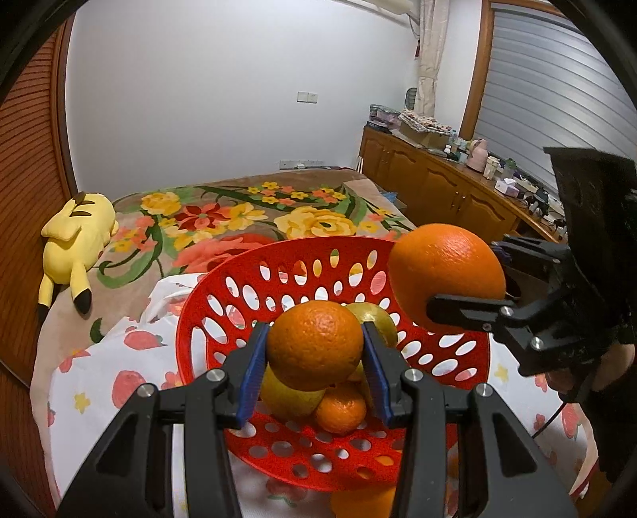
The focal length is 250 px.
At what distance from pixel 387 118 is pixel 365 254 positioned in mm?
1937

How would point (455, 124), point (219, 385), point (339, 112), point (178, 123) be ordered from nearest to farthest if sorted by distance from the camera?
1. point (219, 385)
2. point (178, 123)
3. point (455, 124)
4. point (339, 112)

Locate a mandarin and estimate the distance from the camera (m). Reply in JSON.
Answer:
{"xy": [342, 403], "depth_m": 0.173}

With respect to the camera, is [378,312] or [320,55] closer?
[378,312]

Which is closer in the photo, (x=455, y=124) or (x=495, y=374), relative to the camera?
(x=495, y=374)

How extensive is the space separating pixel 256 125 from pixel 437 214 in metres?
1.47

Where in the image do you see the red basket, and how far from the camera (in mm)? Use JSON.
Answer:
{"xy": [470, 351], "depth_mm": 173}

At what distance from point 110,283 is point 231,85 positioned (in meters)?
1.55

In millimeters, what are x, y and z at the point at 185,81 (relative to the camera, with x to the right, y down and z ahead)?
(-904, -1264, 1143)

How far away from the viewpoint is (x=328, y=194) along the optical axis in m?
1.17

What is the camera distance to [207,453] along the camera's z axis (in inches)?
1.70

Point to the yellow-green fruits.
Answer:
[288, 392]

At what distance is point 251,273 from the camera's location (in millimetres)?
221

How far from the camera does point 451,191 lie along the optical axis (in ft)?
4.35

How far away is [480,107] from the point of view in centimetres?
128.4

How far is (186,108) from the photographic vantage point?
1.29 m

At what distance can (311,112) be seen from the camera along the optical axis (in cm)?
170.7

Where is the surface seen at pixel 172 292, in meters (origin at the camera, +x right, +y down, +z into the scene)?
(-0.315, 0.060, 0.468)

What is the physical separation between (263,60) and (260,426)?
1.97 meters

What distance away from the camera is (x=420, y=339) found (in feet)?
0.74

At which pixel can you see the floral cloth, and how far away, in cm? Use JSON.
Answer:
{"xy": [131, 378], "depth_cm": 17.6}
